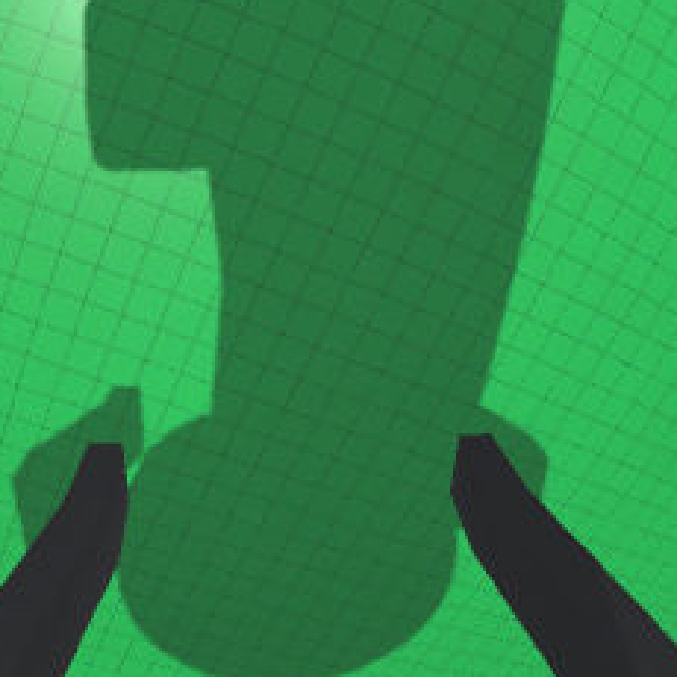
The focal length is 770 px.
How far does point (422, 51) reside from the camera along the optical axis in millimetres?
152

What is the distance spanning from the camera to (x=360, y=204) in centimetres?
16.4

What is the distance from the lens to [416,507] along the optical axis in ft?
0.658

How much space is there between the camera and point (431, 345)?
0.181 m

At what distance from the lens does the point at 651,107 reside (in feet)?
0.539

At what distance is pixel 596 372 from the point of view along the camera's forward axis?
19.2 cm
